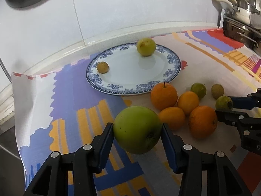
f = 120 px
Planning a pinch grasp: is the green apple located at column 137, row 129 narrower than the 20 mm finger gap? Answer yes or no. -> No.
